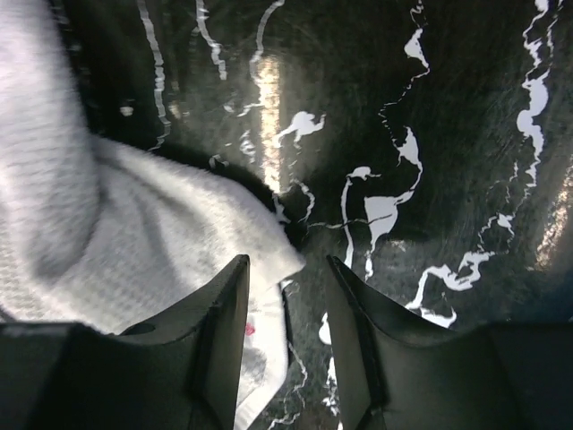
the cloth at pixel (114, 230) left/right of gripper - left
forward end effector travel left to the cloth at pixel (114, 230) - 9 millimeters
